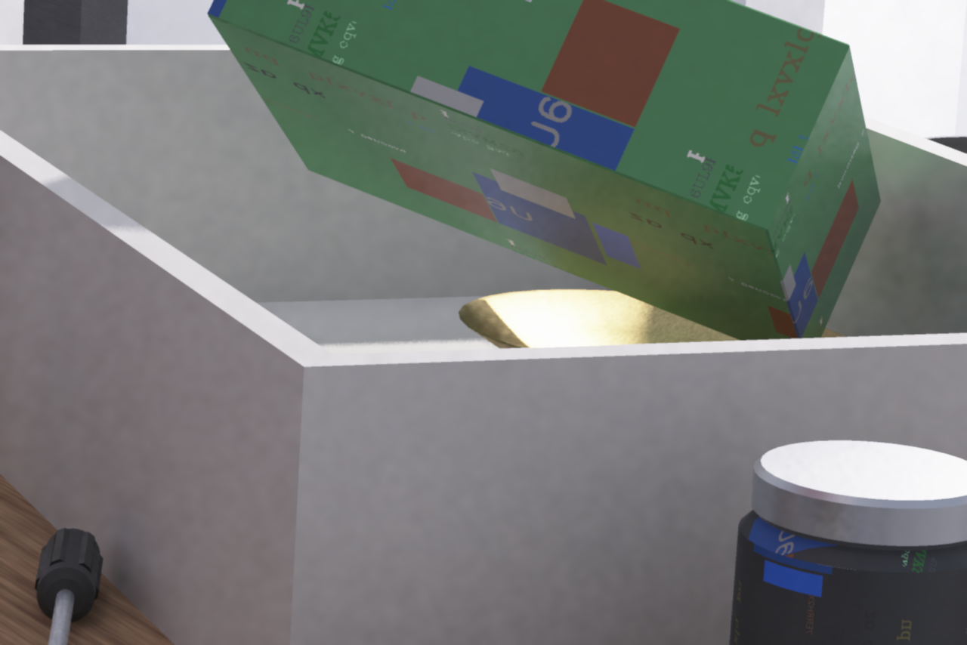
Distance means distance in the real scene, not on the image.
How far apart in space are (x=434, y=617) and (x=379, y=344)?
529mm

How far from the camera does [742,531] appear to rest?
1127 mm

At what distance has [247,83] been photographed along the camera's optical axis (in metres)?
1.740

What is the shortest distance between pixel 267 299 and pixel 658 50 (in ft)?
1.262

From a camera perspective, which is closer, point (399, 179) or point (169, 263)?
point (169, 263)

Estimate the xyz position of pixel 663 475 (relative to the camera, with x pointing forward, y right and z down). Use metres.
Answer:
(1.194, 0.056, 0.047)

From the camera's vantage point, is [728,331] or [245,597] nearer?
[245,597]

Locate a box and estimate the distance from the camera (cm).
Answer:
[591, 138], 142.6 cm

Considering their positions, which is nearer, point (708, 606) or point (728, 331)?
point (708, 606)

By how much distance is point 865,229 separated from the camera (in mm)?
1591

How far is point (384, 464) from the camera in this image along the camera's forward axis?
3.797 ft

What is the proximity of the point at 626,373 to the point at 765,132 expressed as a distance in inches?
10.09

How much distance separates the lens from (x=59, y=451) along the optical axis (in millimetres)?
1384

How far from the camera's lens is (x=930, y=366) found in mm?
1222

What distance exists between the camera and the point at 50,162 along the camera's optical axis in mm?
1713

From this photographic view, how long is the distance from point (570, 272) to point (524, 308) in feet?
0.083

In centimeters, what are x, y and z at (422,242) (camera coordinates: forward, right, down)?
(179.0, -2.8, -3.7)

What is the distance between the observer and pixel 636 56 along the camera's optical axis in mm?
1432
